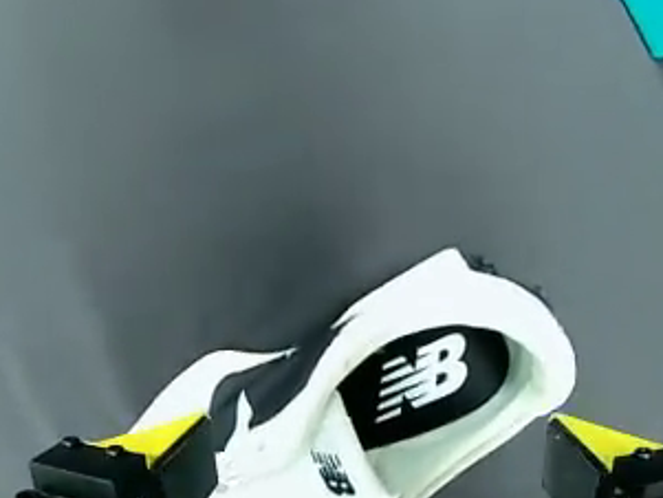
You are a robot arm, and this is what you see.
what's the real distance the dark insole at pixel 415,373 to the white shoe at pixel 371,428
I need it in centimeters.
3.9 centimeters
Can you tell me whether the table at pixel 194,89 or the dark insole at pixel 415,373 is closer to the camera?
the dark insole
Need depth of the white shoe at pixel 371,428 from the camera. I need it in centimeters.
23.3 centimeters
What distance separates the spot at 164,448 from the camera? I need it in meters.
0.085 meters
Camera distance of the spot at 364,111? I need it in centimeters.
27.1 centimeters
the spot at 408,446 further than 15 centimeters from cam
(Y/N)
Y
